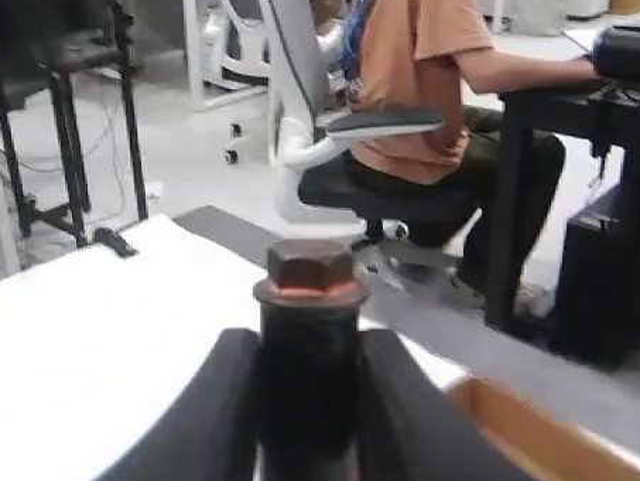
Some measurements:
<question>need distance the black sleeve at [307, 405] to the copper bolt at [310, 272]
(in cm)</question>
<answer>Approx. 2.0 cm</answer>
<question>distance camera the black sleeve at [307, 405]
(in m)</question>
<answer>Approx. 0.110 m</answer>
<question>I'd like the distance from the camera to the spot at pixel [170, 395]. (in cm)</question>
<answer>Approx. 58.0 cm</answer>
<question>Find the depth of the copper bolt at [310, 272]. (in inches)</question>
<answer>Approx. 4.3 in</answer>
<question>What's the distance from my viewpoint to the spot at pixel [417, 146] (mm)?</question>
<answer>Approx. 1528 mm</answer>
